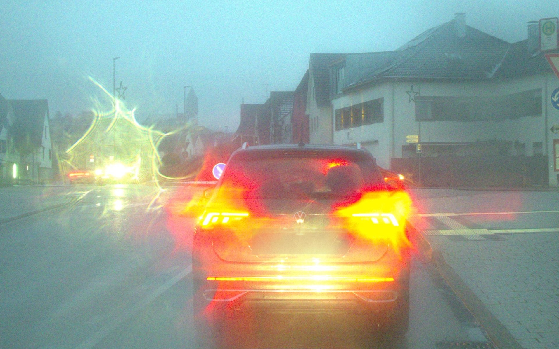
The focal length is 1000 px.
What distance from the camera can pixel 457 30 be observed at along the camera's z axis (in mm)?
76612

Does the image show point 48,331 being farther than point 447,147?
No

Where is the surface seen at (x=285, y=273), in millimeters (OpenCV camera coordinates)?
(43, 753, 7634)

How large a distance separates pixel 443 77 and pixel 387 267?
63101 mm

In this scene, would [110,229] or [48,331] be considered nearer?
[48,331]

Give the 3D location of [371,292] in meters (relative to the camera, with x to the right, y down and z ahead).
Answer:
(0.70, 0.89, 7.59)

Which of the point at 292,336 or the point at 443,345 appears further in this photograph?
the point at 443,345

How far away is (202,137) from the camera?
84.7ft

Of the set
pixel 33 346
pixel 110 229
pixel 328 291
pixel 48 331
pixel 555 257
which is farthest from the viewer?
pixel 110 229

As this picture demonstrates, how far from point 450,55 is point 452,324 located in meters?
65.0

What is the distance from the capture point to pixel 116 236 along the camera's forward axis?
18546 millimetres

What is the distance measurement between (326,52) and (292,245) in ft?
4.90

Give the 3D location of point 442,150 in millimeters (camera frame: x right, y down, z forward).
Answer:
(11312, -1660, 69475)

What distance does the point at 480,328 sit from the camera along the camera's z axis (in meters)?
9.22

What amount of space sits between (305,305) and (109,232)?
40.4 ft

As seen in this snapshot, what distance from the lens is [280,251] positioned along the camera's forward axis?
7653 millimetres

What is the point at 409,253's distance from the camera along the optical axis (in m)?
7.67

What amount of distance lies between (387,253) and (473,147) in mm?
63556

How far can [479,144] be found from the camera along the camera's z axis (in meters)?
69.7

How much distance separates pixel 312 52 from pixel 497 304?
4063 mm

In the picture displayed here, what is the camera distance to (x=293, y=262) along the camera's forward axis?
7694 mm

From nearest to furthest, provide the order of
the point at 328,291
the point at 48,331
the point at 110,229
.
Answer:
1. the point at 328,291
2. the point at 48,331
3. the point at 110,229

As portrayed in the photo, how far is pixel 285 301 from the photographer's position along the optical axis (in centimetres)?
758
